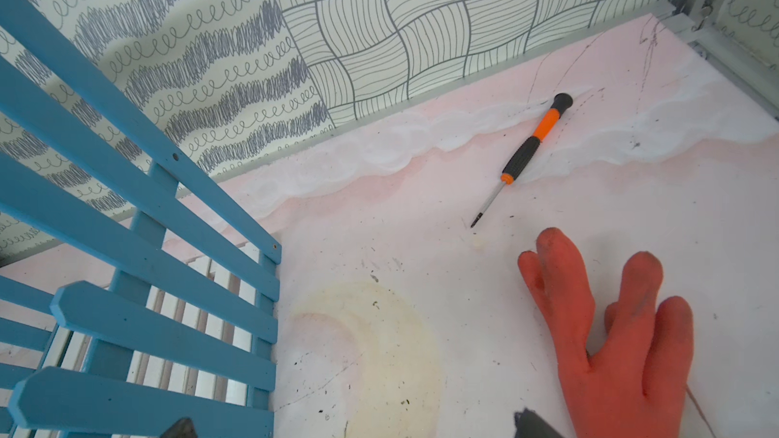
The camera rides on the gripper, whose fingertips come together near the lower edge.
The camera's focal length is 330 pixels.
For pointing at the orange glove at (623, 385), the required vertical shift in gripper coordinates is down.
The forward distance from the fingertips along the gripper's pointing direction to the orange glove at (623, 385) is 6.3 centimeters.
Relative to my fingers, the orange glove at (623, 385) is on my right.
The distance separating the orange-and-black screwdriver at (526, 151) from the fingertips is 27.0 centimeters.
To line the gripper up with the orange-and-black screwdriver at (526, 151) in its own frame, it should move 14.7 centimeters right and 3.2 centimeters up.
